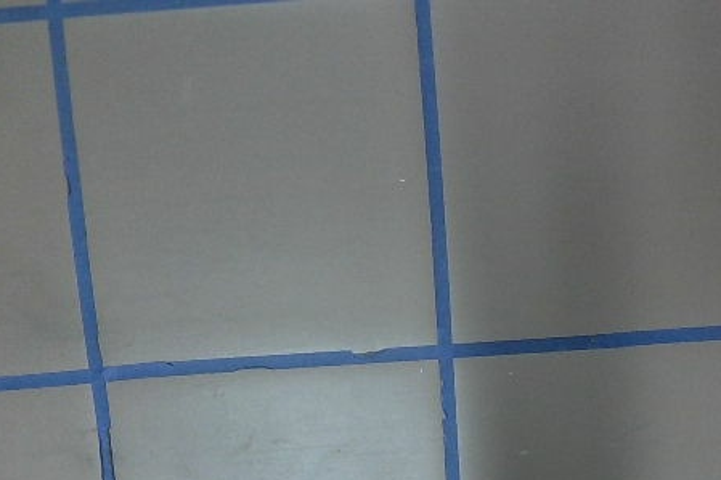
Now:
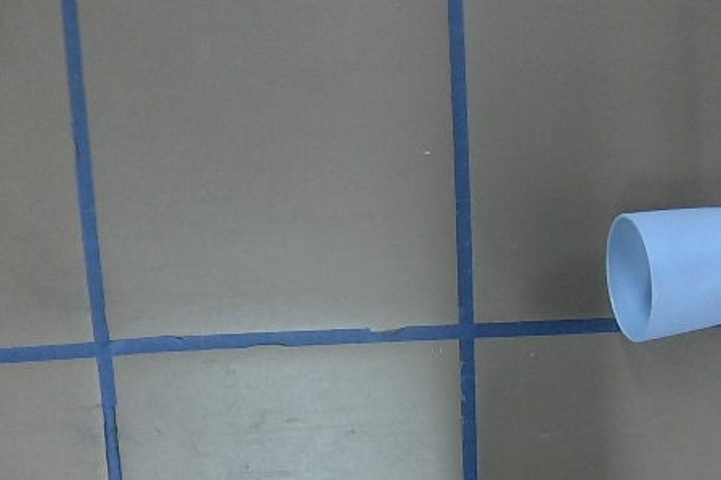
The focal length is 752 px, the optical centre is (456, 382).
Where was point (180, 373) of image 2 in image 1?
[171, 397]
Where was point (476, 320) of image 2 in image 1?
[454, 340]
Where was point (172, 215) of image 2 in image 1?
[161, 247]
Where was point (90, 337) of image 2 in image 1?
[85, 365]
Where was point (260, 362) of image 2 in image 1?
[247, 385]
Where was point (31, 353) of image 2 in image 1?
[29, 382]
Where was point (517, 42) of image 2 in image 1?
[488, 72]
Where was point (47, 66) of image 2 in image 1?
[41, 109]
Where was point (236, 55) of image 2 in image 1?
[219, 93]
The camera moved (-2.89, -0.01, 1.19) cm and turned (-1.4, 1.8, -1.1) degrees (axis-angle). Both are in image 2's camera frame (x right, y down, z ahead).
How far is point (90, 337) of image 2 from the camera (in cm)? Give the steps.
Match in image 1: (85, 365)
Lens distortion: small
Without the rotation = (85, 365) rotated by (1.4, -1.8, 1.1) degrees = (55, 339)
Disparity in x = 55 - 90 = -35 px
Pixels from centre = 55 - 456 = -401 px
Depth = (focal length * move right - pixels from centre * move ahead) / disparity = (752 * (-2.89) - (-401) * 1.19) / (-35) = (-2173.28 - (-477.19)) / (-35) = -1696.09 / (-35) = 48.5 cm
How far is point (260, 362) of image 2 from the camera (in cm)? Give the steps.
Match in image 1: (247, 385)
Lens distortion: small
Without the rotation = (247, 385) rotated by (1.4, -1.8, 1.1) degrees = (221, 362)
Disparity in x = 221 - 260 = -39 px
Pixels from centre = 221 - 456 = -235 px
Depth = (focal length * move right - pixels from centre * move ahead) / disparity = (752 * (-2.89) - (-235) * 1.19) / (-39) = (-2173.28 - (-279.65)) / (-39) = -1893.63 / (-39) = 48.6 cm
